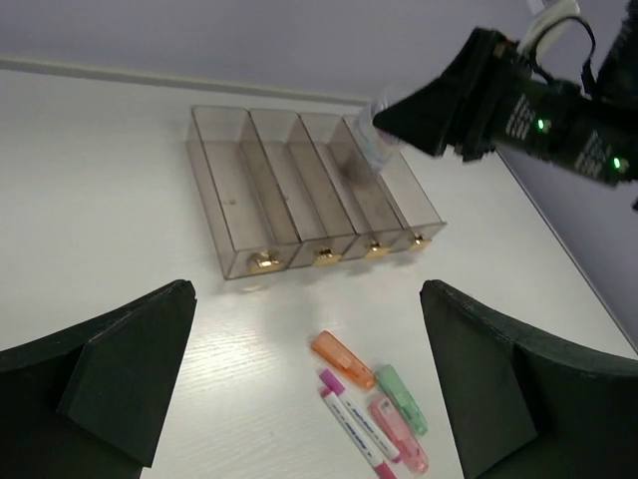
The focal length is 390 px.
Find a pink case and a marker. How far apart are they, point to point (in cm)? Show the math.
Pink case: pixel (382, 408), depth ≈ 42.6 cm
Marker: pixel (389, 449), depth ≈ 40.7 cm
Gap in the image plane ≈ 3.6 cm
Depth gap = 42.6 − 40.7 = 1.9 cm
Straight-line distance = √(gap in the image plane² + depth gap²) = √(3.6² + 1.9²) = 4.1 cm
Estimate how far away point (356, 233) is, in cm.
51.6
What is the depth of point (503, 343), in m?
0.083
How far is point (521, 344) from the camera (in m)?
0.081
